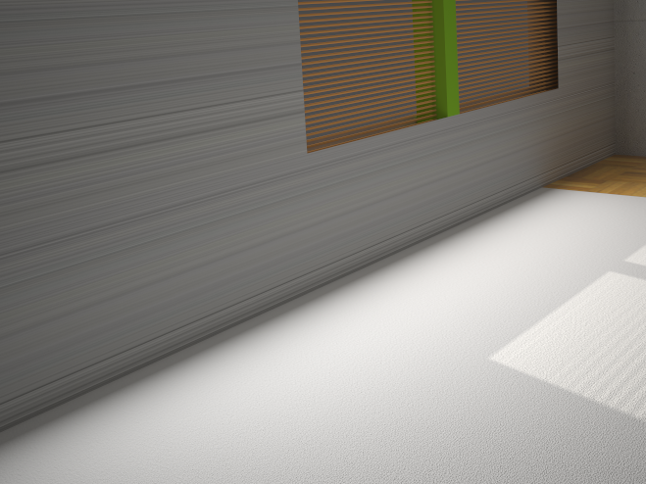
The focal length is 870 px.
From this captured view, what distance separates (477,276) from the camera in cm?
426

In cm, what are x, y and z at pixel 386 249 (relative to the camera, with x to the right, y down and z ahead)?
(34, 4, 465)

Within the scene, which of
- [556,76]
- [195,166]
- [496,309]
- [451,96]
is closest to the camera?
[195,166]

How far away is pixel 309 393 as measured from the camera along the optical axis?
3.14 meters

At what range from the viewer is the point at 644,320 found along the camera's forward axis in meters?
3.59

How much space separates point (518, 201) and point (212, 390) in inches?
123

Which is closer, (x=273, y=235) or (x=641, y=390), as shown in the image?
(x=641, y=390)

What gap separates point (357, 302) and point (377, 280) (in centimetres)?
31

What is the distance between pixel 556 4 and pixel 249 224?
381 cm

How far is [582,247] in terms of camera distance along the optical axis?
4.63 metres

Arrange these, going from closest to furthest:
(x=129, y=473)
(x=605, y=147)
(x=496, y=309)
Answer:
1. (x=129, y=473)
2. (x=496, y=309)
3. (x=605, y=147)

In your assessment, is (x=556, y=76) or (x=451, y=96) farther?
(x=556, y=76)

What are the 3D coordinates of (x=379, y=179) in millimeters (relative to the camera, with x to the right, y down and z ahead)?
(297, -326, 4526)

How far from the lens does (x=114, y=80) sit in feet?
10.3

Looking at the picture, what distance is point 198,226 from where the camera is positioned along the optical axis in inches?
140

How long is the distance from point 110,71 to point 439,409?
166 cm

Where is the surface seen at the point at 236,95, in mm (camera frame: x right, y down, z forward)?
(-367, -620, 3634)

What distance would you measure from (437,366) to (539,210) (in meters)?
2.45

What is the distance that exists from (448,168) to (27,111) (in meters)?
2.77

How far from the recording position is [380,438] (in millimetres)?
2802

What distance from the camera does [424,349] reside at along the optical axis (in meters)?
3.45

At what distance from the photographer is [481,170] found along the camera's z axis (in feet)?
17.6

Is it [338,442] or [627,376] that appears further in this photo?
[627,376]
